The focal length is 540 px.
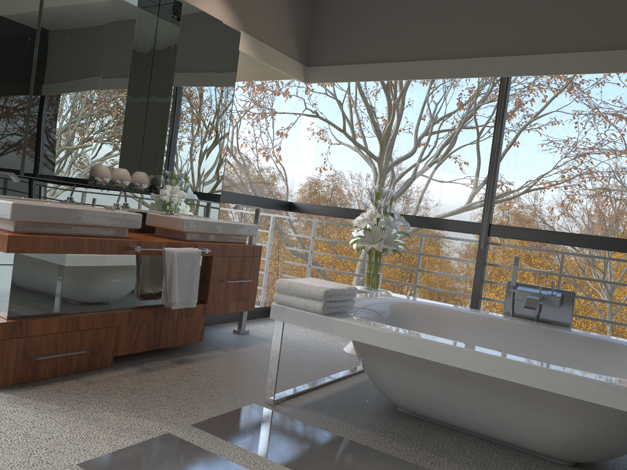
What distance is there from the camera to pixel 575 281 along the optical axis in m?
31.6

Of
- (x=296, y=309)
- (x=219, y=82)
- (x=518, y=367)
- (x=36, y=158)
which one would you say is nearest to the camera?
(x=518, y=367)

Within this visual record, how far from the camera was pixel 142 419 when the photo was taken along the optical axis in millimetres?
2344

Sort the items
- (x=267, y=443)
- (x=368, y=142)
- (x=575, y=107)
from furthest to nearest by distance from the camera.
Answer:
1. (x=368, y=142)
2. (x=575, y=107)
3. (x=267, y=443)

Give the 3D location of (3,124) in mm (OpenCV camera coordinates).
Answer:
(-1605, -545, 2816)

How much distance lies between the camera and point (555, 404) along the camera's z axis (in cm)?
224

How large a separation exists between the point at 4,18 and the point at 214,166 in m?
1.71

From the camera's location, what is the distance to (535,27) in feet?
12.9

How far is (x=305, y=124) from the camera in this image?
7.85 m

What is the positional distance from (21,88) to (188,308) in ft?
5.12

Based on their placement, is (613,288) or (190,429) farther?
(613,288)

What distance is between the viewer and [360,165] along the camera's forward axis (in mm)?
7019

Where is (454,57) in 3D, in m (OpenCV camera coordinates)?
(1.10, -1.35, 4.26)

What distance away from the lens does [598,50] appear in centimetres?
371

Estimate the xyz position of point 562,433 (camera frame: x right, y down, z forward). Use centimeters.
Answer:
(104, 86, 228)

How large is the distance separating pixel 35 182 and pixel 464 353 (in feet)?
7.90

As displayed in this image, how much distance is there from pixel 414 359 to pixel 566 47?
2.62 m

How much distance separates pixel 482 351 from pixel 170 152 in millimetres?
2491

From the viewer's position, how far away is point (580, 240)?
3741 millimetres

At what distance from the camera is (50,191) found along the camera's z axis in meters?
3.07

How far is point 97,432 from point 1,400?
21.0 inches
